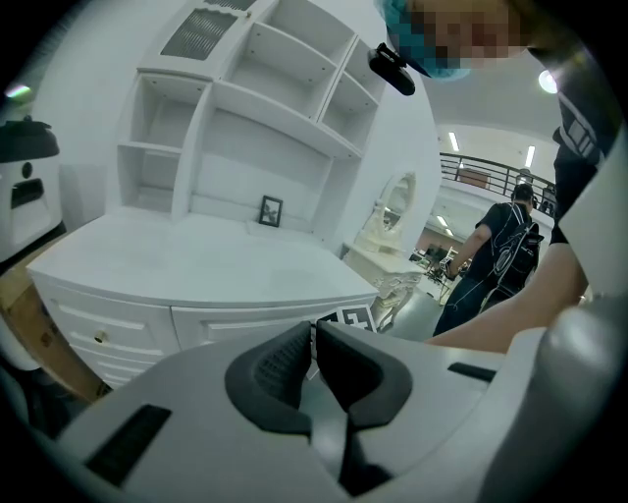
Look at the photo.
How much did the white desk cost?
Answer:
Can't tell from the photo.
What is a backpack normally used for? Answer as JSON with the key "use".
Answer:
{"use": "carrying belongings on the back"}
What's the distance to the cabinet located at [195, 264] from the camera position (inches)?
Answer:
Looks like 11.9 inches.
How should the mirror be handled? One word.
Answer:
Gently
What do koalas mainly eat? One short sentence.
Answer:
Koalas mainly eat eucalyptus leaves.
